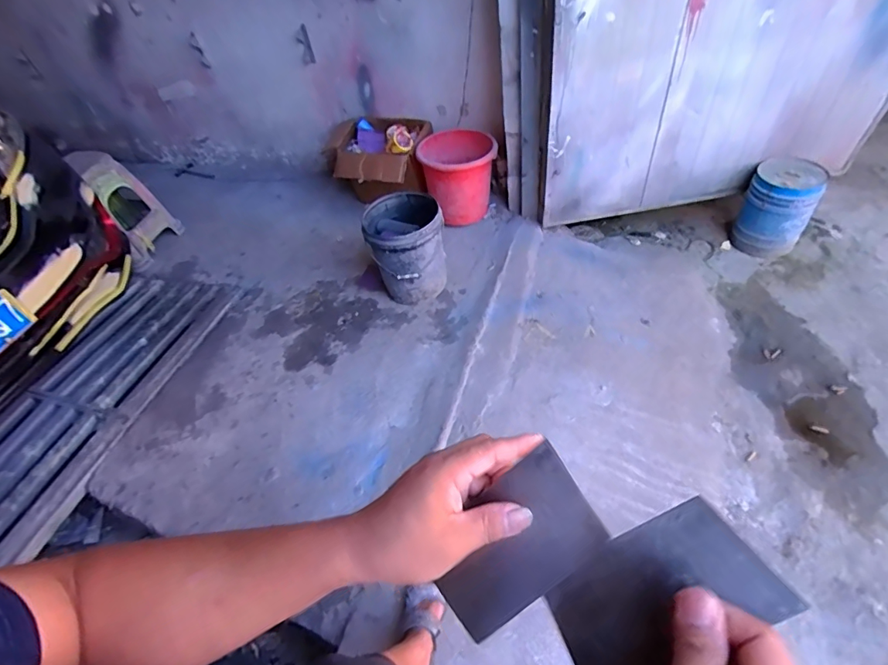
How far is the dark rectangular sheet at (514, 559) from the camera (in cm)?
31.0
